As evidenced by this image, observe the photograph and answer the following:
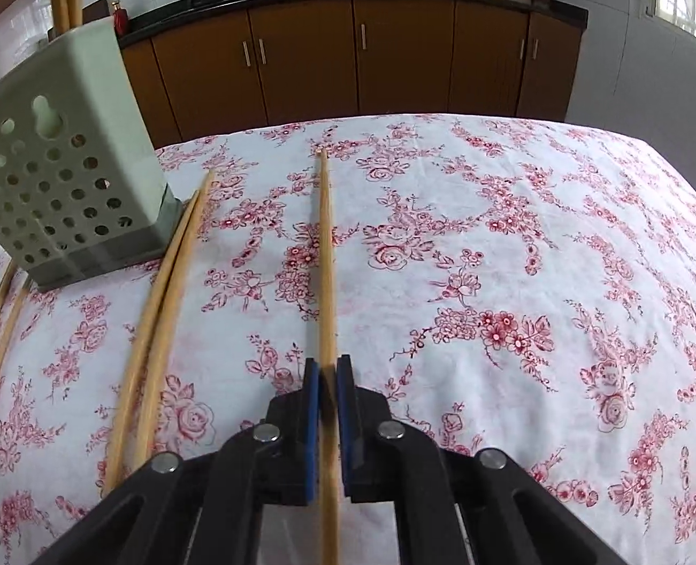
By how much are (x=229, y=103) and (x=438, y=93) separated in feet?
2.755

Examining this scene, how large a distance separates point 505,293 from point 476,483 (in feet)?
0.342

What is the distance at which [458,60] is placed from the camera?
1.057m

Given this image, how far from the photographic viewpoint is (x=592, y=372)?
117mm

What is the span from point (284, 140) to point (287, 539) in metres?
0.260

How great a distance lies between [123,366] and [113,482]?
57mm

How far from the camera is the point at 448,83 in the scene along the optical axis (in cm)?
113.6

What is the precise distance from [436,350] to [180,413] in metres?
0.108

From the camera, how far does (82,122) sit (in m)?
0.096

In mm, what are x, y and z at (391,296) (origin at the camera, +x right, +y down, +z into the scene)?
(20, 6, 149)

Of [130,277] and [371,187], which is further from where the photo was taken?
[371,187]

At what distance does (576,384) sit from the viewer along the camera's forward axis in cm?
11.5

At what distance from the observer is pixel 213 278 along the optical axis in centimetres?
15.8

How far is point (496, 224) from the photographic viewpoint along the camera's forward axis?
17.9 centimetres

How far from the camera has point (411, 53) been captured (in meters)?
1.023

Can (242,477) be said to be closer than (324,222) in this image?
Yes

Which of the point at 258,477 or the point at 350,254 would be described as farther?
the point at 350,254

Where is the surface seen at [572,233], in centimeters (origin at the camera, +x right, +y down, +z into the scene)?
(14.6, -3.2, 17.5)

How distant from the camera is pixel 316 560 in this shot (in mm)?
80

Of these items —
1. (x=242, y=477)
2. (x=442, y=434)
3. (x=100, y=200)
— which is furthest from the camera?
(x=100, y=200)

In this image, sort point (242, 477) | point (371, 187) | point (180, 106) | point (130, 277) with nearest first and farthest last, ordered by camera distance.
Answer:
1. point (242, 477)
2. point (130, 277)
3. point (371, 187)
4. point (180, 106)

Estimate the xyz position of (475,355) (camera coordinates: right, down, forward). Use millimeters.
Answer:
(54, 30, 128)

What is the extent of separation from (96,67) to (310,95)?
3.920 ft
